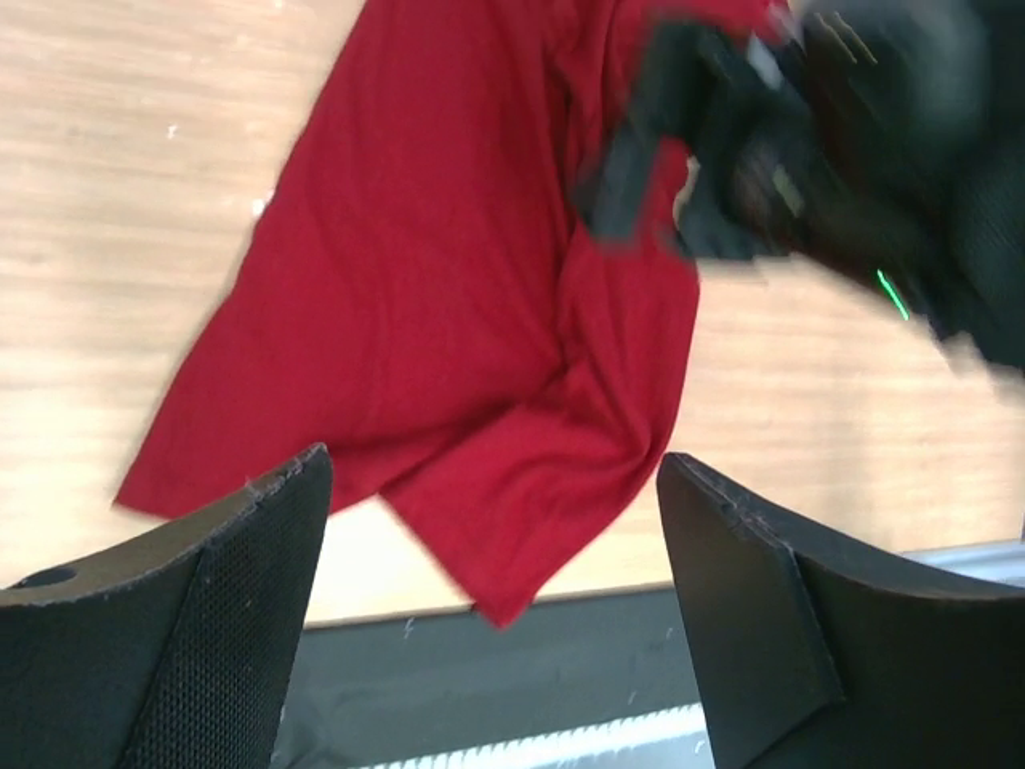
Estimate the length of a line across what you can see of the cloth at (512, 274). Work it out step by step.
Actual size ~ 30.6 cm
Edge pixels: (272, 198), (692, 332)
Size in the image = sqrt((692 - 272)**2 + (332 - 198)**2) = 441 px
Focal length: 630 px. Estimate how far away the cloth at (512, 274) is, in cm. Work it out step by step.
Distance from the camera = focal length * actual size / size in the image = 630 * 30.6 / 441 = 43.7 cm
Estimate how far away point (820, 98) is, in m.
0.177
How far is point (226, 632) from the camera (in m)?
0.093
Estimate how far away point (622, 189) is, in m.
0.282
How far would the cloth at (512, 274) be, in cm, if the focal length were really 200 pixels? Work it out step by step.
Distance from the camera = focal length * actual size / size in the image = 200 * 30.6 / 441 = 13.9 cm
